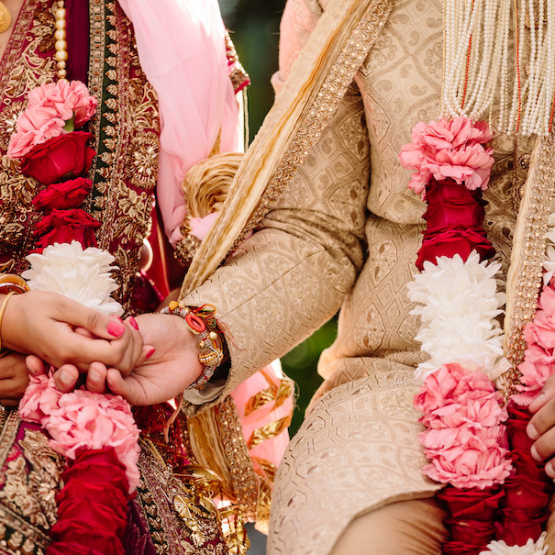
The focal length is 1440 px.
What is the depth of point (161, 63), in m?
1.288
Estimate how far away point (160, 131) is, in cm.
131.4
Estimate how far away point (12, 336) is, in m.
1.178
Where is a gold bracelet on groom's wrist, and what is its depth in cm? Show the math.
Position in the image: (205, 335)
Edge pixels: (192, 306), (214, 373)
Size in the image = sqrt((214 - 192)**2 + (373 - 306)**2) = 71 px
Physical size ~ 6.0 cm
Depth = focal length * physical size / size in the image = 1440 * 6.0 / 71 = 121.7 cm
